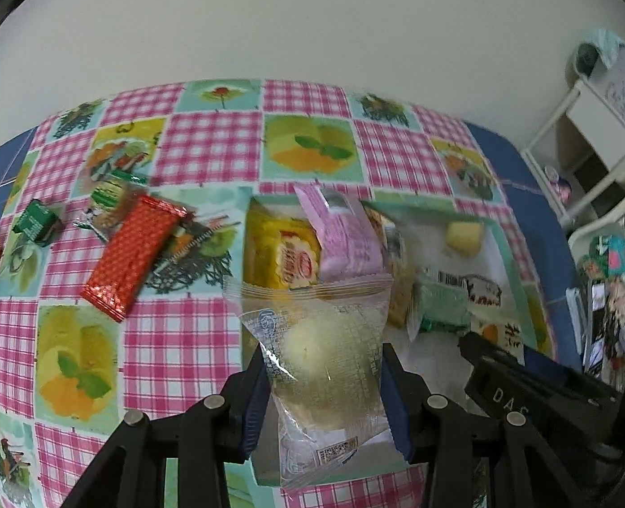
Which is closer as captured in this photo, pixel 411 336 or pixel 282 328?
pixel 282 328

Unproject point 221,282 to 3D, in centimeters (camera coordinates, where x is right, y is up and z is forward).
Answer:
(-7.8, -2.4, 22.8)

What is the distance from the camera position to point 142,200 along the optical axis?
0.24 m

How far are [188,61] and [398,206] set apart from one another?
1.224 feet

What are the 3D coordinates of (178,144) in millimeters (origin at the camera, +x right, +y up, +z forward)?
(-162, 136, 287)

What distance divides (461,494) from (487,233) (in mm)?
336

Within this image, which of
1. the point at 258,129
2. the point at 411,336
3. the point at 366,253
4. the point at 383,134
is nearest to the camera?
the point at 366,253

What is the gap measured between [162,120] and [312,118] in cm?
20.3

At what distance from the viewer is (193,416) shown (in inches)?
2.49

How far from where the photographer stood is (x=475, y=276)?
9.76 inches

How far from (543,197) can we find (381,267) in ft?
1.71

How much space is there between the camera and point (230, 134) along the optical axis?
0.30m

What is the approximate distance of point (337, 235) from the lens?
17.9cm

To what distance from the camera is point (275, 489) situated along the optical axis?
0.495 feet

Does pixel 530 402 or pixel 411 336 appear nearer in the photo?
pixel 530 402

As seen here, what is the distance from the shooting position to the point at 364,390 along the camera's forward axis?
0.299ft

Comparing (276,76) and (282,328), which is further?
(276,76)

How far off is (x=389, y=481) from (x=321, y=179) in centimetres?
30.5

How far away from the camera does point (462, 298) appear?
0.748 ft

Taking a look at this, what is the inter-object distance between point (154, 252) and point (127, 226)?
0.146 ft

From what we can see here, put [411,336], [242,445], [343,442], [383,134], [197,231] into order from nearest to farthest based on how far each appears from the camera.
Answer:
[242,445] → [343,442] → [411,336] → [197,231] → [383,134]

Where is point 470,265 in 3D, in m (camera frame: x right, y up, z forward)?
(0.182, -0.010, 0.280)

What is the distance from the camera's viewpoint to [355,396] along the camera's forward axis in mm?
90
